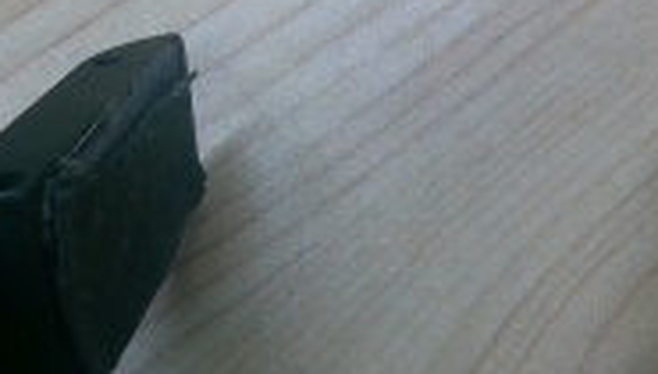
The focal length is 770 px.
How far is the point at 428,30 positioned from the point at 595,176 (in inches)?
1.24

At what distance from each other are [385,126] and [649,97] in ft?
0.123

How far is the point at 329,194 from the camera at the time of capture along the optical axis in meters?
0.105

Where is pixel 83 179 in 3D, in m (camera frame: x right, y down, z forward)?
(-0.020, -0.001, 0.068)

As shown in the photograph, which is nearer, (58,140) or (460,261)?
(58,140)

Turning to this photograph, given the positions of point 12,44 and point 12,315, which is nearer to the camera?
point 12,315

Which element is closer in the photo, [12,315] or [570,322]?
[12,315]

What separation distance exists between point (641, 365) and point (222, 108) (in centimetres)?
6.5

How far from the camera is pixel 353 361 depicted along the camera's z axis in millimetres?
99

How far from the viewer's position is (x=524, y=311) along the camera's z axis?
0.098 m

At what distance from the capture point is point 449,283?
10.0cm

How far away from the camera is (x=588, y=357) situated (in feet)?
0.313

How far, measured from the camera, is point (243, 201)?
0.106 meters

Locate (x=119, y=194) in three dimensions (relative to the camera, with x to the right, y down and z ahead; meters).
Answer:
(-0.019, 0.000, 0.075)

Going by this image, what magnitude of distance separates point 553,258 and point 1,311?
6.4 centimetres

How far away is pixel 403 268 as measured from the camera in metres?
0.101

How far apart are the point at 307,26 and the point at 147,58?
0.110 ft

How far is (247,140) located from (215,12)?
0.069 ft

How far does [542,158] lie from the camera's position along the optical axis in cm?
10.3

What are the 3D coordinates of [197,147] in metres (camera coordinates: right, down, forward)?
(-0.016, -0.005, 0.099)

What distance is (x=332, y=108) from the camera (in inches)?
4.26
